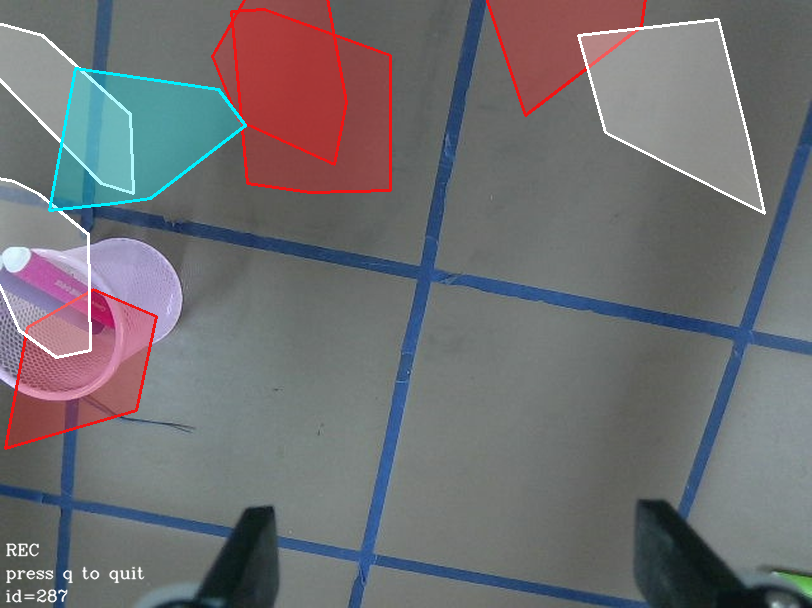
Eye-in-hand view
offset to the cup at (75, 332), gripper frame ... Left 245 mm, up 10 mm, forward 253 mm
